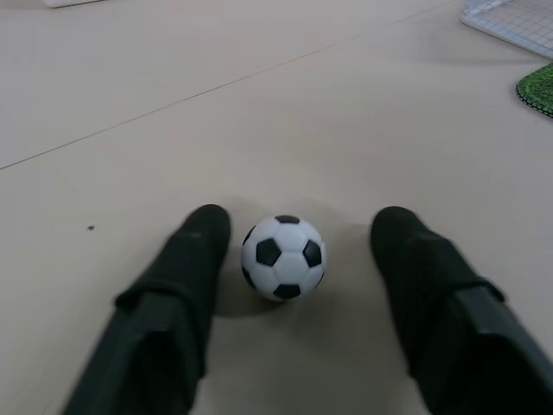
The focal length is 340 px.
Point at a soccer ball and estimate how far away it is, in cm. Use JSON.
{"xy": [283, 257], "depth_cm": 8.5}
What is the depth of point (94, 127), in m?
0.151
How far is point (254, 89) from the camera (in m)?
0.167
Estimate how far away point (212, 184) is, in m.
0.123
